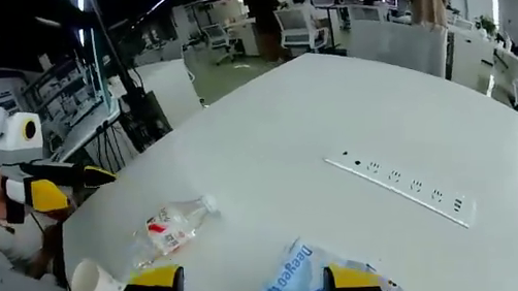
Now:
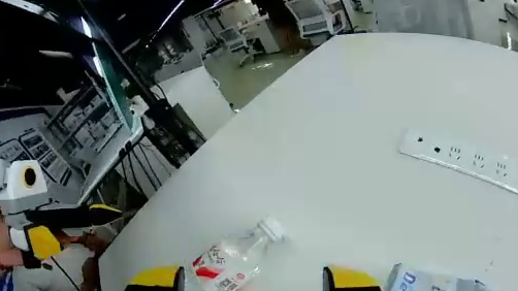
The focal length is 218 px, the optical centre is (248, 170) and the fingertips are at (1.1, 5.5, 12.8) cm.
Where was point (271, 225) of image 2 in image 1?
[209, 201]
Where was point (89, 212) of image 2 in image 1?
[83, 172]
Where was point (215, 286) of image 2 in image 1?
[161, 239]
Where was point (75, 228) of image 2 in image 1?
[67, 187]
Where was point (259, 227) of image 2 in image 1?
[200, 200]
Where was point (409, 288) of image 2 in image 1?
[306, 259]
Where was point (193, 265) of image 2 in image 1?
[147, 223]
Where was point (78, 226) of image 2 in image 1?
[71, 185]
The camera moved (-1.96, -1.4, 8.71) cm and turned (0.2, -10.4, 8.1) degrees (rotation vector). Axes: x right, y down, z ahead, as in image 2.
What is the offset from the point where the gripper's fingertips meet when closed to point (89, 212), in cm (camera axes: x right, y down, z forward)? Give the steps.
In image 1: (83, 172)
Lens distortion: too large to triangulate
Estimated depth ≈ 22.3 cm
Right of the camera ≈ -20.7 cm
Down from the camera ≈ 5.4 cm
Offset = (right, down, depth) − fingertips = (-20.7, 5.4, 22.3) − (1.1, 5.5, 12.8) = (-21.8, -0.1, 9.5) cm
Between the fingers? no
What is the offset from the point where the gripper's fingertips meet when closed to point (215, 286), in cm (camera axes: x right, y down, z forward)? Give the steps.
In image 1: (161, 239)
Lens distortion: too large to triangulate
Estimated depth ≈ 21.4 cm
Right of the camera ≈ -3.7 cm
Down from the camera ≈ 12.8 cm
Offset = (right, down, depth) − fingertips = (-3.7, 12.8, 21.4) − (1.1, 5.5, 12.8) = (-4.8, 7.3, 8.6) cm
Between the fingers? no
